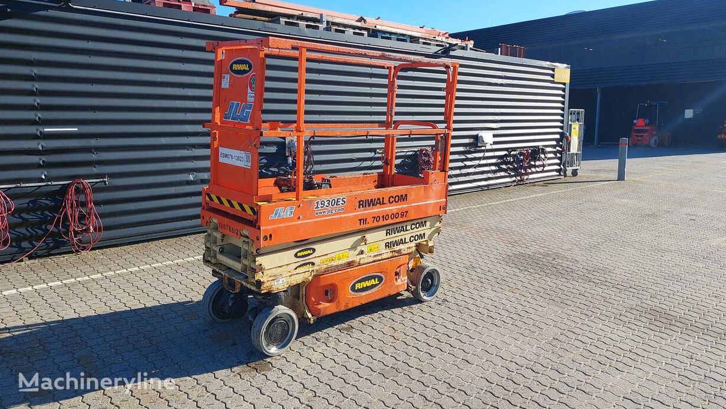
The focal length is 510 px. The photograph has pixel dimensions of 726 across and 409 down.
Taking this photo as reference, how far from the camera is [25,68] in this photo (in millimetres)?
6676

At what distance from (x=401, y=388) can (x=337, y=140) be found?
21.2ft

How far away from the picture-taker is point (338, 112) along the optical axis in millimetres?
9929

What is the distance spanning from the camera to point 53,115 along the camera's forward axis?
22.8 ft

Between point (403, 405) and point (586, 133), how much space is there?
3286cm

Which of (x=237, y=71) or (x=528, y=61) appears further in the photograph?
(x=528, y=61)

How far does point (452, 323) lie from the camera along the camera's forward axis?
5345 millimetres

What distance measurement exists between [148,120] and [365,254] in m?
4.50

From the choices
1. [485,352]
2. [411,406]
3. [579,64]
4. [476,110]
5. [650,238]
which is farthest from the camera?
[579,64]

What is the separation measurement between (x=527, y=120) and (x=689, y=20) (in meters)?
20.9

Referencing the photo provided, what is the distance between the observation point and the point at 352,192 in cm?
496

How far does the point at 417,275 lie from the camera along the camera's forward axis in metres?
5.76

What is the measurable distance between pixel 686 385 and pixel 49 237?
766 cm

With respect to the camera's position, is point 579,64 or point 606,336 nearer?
point 606,336

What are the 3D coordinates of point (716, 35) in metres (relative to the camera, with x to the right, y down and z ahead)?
(18.88, -9.01, 27.23)

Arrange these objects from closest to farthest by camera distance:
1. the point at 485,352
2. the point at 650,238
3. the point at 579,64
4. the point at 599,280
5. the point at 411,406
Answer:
the point at 411,406 < the point at 485,352 < the point at 599,280 < the point at 650,238 < the point at 579,64

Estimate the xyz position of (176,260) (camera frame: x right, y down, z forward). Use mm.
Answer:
(-2604, 781, 7140)

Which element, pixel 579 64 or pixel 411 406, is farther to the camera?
pixel 579 64

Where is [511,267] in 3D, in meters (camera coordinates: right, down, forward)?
(2.10, 0.88, 7.23)

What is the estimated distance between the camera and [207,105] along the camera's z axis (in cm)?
824

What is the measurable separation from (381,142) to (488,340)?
6.28 metres

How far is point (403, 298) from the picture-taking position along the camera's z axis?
6040 mm

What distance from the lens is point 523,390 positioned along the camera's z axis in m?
4.09
